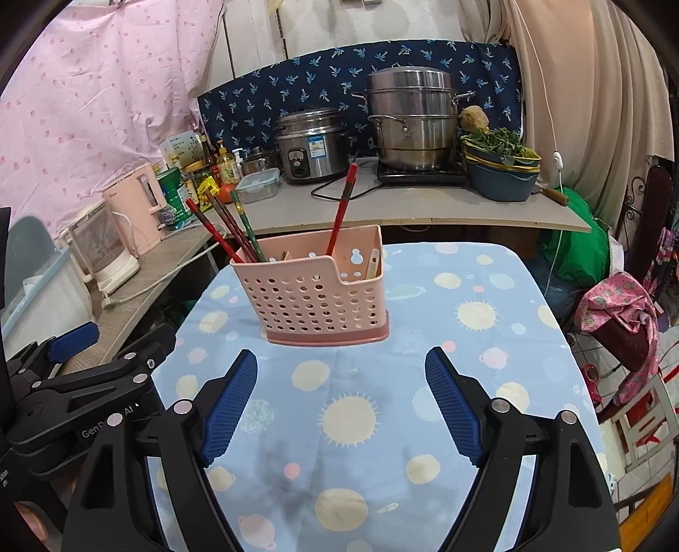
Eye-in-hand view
Judging by depth only, is the surface at column 311, row 143 nearer to the viewer than the surface at column 334, row 361?
Answer:
no
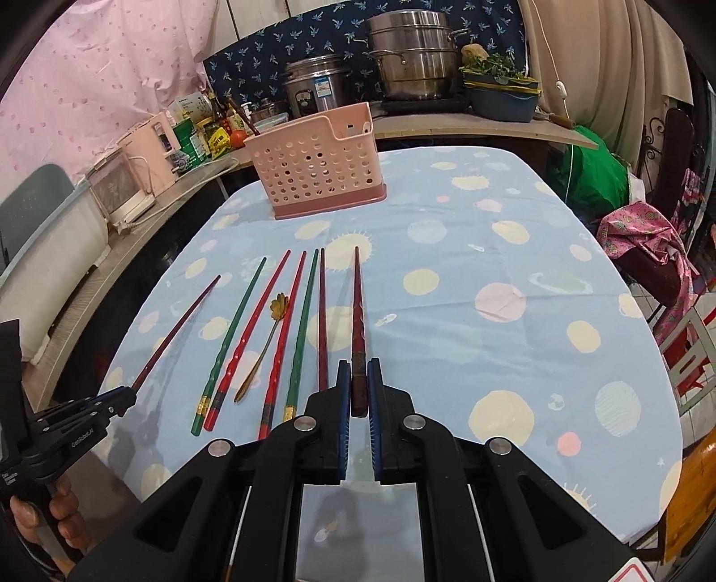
Judging by depth only, is the surface at column 449, row 275 nearer to the viewer than the surface at column 467, row 438?
Answer:
no
